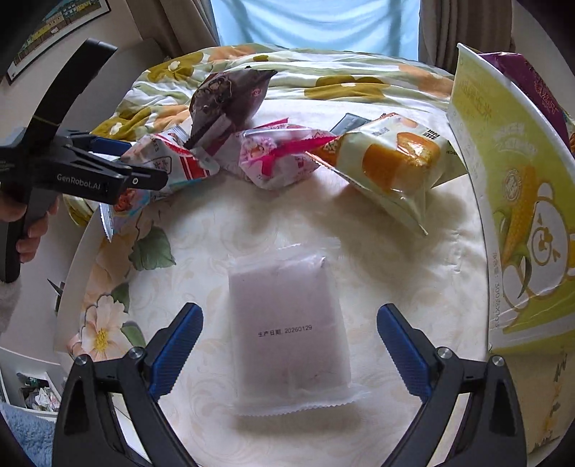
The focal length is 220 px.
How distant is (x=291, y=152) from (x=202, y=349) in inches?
6.46

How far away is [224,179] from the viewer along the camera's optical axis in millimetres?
202

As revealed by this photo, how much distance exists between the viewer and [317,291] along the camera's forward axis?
0.118 metres

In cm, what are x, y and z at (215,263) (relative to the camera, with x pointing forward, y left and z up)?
(16.8, 5.6, -1.5)

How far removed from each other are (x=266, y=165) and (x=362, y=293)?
0.114m

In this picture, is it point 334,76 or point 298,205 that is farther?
point 334,76

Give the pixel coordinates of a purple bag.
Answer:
[532, 79]

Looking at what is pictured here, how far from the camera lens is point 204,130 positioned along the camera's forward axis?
7.15 inches

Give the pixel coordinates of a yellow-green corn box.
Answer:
[521,198]

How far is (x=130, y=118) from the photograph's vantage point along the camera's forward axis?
2.009ft

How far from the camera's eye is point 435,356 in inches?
2.43

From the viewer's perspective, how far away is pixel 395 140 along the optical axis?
116mm

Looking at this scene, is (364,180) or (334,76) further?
(334,76)

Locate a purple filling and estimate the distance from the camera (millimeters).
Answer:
[288,334], 108 millimeters

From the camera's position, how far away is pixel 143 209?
0.213m

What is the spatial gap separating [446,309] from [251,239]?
0.156m

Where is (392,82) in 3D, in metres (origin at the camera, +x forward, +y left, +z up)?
(0.504, -0.340, 0.525)

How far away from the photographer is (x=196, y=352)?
141 mm

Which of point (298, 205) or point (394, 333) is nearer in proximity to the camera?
point (394, 333)

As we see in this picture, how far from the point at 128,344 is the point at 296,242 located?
18.5 cm
